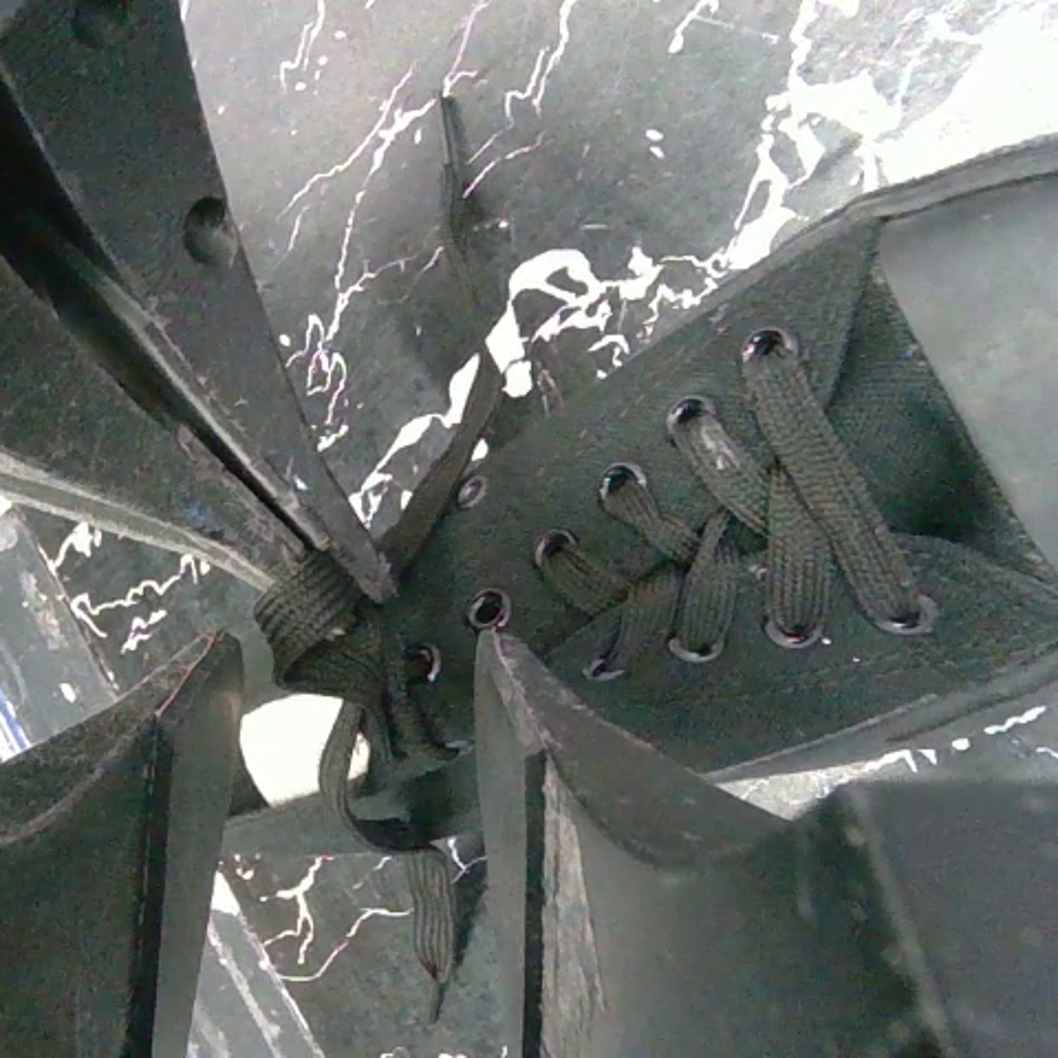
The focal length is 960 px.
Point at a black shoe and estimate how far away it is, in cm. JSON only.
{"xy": [924, 483], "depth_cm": 14.1}
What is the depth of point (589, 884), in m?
0.063
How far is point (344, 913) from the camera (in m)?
0.282
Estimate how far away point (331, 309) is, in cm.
25.4
